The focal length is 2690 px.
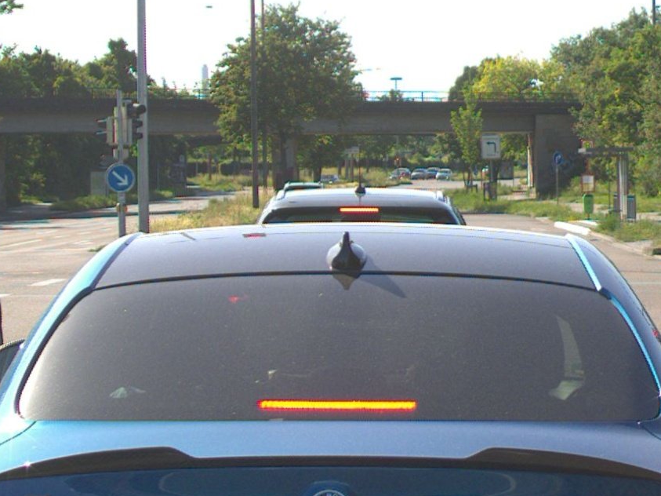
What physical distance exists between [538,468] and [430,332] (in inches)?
19.8

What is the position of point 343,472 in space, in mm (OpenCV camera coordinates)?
(24, 388, 4670)

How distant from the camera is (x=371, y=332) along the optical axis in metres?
5.12

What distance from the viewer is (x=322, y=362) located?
463cm

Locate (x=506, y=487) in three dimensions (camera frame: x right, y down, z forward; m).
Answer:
(0.29, 0.40, 4.48)

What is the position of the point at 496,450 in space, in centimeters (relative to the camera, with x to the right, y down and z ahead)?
(30, 36, 487)

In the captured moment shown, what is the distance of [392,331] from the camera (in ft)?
16.5

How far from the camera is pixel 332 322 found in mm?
4780

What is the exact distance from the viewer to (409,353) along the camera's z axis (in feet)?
15.5

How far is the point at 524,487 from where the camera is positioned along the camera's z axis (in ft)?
15.0

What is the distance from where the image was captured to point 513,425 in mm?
4670

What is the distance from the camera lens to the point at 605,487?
4.56m

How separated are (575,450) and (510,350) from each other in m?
0.27

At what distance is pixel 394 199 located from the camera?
1564cm

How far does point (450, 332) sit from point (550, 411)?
25cm

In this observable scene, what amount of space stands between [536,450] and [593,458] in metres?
0.11
